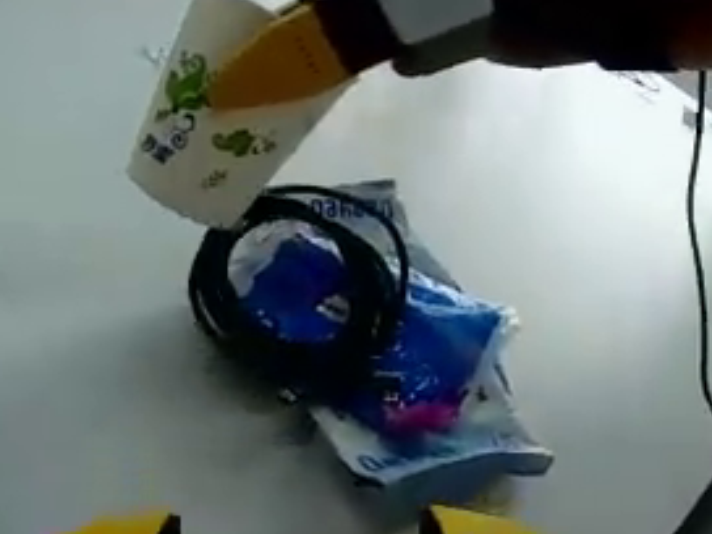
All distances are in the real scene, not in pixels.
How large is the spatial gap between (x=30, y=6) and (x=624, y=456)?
0.78 meters

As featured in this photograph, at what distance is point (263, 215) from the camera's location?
27.7 cm

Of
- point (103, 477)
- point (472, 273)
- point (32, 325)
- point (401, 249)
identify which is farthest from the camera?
point (472, 273)

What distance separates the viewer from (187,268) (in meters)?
0.30

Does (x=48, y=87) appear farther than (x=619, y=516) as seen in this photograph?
Yes

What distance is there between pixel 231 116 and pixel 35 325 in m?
0.15

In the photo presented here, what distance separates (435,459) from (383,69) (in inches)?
21.68

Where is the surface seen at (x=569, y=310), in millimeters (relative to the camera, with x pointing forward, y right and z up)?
(378, 155, -30)

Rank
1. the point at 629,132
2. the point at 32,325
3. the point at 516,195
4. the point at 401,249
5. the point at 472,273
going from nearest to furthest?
the point at 32,325, the point at 401,249, the point at 472,273, the point at 516,195, the point at 629,132

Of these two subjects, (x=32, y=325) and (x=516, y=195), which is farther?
(x=516, y=195)

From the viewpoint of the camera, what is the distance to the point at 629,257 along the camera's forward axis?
1.569 ft

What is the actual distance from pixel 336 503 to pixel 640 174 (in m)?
0.67

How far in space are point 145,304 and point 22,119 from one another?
0.22 metres

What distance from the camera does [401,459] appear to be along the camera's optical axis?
0.22 meters

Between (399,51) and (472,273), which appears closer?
(399,51)

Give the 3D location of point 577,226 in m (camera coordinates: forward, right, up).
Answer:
(0.491, 0.209, 0.038)

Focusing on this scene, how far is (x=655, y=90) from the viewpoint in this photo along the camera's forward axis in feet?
4.68

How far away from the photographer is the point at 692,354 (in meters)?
0.39

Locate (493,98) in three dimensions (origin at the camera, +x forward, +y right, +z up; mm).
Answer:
(713, 190, 229)

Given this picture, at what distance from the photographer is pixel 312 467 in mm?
227

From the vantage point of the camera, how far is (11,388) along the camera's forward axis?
0.668 ft

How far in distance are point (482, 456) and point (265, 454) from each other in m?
0.09

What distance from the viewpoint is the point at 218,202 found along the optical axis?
20.1 cm
